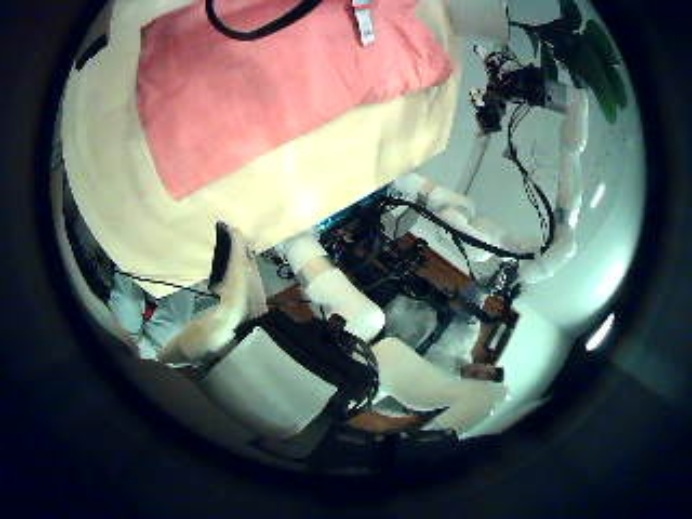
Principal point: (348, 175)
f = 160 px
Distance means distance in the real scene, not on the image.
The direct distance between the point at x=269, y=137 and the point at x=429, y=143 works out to sixty-one centimetres.
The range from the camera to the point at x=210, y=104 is fifteen centimetres.
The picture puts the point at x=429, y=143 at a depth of sixty-two centimetres.
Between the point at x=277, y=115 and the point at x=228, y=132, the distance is seven centimetres.
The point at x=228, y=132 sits eighteen centimetres from the camera.
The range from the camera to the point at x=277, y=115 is twenty-one centimetres.
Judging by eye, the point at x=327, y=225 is fifty-two centimetres from the camera.
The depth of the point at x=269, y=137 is twenty-two centimetres.
